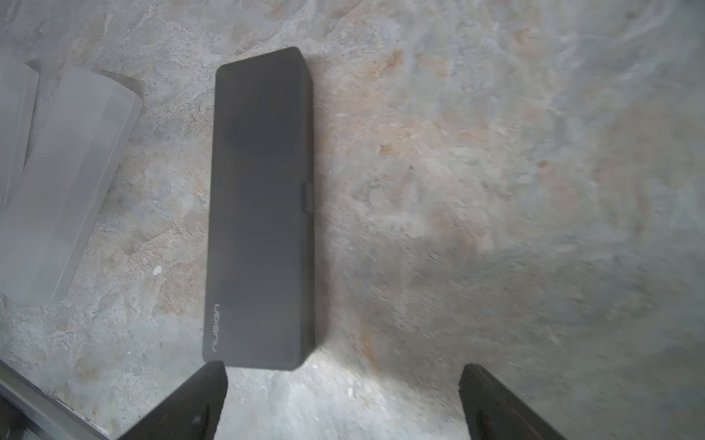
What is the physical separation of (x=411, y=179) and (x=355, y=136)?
0.051 m

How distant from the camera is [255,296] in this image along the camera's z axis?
157 mm

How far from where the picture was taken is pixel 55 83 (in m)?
0.282

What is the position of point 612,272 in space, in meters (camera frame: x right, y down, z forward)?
(0.145, 0.022, 0.133)

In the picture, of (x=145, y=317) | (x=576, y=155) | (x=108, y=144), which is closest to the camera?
(x=576, y=155)

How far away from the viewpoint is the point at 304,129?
0.165 m

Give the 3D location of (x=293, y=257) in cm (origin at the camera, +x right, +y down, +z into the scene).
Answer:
(-3.1, 1.7, 15.3)

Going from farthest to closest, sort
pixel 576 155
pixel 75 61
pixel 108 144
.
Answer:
pixel 75 61
pixel 108 144
pixel 576 155

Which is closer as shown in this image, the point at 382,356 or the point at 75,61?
the point at 382,356

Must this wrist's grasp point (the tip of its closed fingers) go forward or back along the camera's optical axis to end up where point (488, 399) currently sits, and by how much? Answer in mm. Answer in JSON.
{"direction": "back", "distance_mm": 18}

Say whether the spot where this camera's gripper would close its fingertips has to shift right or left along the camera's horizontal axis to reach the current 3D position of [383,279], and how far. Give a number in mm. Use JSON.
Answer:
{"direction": "right", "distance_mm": 25}

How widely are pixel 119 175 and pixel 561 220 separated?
0.356 m

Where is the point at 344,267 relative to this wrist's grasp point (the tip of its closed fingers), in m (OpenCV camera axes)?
(0.000, -0.026, 0.074)

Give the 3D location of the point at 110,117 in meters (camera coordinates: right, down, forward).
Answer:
(-0.229, -0.102, 0.242)

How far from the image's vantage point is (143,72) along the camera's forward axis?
246mm

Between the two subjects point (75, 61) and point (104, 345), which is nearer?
point (104, 345)

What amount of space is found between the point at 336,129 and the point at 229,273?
121 mm

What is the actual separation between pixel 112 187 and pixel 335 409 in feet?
0.893

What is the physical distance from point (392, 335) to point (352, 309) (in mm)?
29

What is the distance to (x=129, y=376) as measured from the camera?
0.203 m

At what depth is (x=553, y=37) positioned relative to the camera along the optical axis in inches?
6.09

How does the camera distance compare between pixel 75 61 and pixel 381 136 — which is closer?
pixel 381 136

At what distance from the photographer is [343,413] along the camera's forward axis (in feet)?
0.515

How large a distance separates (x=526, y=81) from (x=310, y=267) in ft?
0.577

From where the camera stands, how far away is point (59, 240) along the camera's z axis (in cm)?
22.0

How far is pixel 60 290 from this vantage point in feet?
0.748

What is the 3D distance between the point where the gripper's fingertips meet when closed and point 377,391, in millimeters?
76
